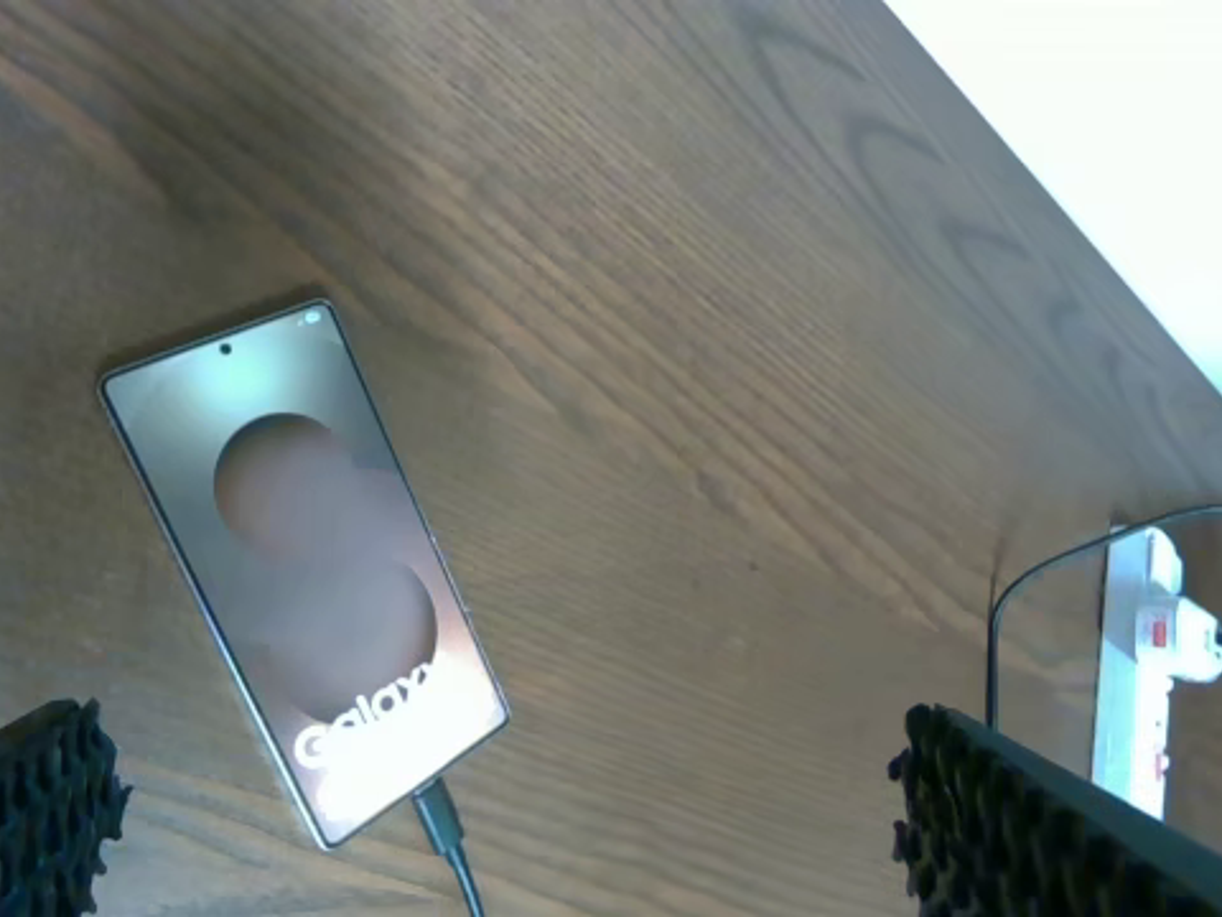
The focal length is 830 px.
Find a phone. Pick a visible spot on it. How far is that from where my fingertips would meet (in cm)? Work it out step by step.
Where the fingertips would meet: pixel (513, 753), depth: about 9.5 cm
Phone: pixel (245, 416), depth: about 25.7 cm
Forward = object depth - fingertip depth = 25.7 - 9.5 = 16.2 cm
Right of the fingertips: about -8.5 cm
Down from the fingertips: about -4.7 cm
Total distance = sqrt(forward^2 + right^2 + down^2) = sqrt(16.2^2 + (-8.5)^2 + (-4.7)^2) = 18.9 cm
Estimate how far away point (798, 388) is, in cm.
42.4
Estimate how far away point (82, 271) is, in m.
0.24
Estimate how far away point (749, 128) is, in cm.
42.2
